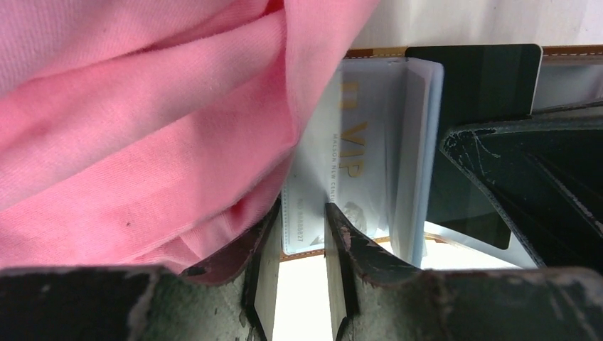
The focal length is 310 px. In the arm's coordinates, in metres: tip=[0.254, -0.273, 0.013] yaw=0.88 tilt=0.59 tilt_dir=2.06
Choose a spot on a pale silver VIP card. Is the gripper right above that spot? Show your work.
Pale silver VIP card: pixel (348, 163)
Going straight down, the gripper lands at: (302, 209)
Error right in the image: about 0.021 m
Error up in the image: about 0.024 m
Image right, in the arm's axes = (cos(yaw), sin(yaw)) = (cos(0.88), sin(0.88)) = (0.637, 0.771)
Image up, in the arm's axes = (-sin(yaw), cos(yaw)) = (-0.771, 0.637)
Move = error right * image right + error up * image up = 0.021 * (0.637, 0.771) + 0.024 * (-0.771, 0.637) = (-0.005, 0.031) m
Target = tip + move = (0.254, -0.273) + (-0.005, 0.031) = (0.249, -0.242) m
Distance to move = sqrt((-0.005)^2 + 0.031^2) = 0.031 m
Lined up (within 0.02 m)? 0.031 >= 0.02, so no
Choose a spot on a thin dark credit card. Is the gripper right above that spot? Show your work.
Thin dark credit card: pixel (483, 79)
Going straight down, the gripper lands at: (302, 209)
Error right in the image: about 0.066 m
Error up in the image: about 0.061 m
Image right, in the arm's axes = (cos(yaw), sin(yaw)) = (cos(0.88), sin(0.88)) = (0.637, 0.771)
Image up, in the arm's axes = (-sin(yaw), cos(yaw)) = (-0.771, 0.637)
Move = error right * image right + error up * image up = 0.066 * (0.637, 0.771) + 0.061 * (-0.771, 0.637) = (-0.005, 0.090) m
Target = tip + move = (0.254, -0.273) + (-0.005, 0.090) = (0.249, -0.183) m
Distance to move = sqrt((-0.005)^2 + 0.090^2) = 0.090 m
Lined up (within 0.02 m)? 0.090 >= 0.02, so no
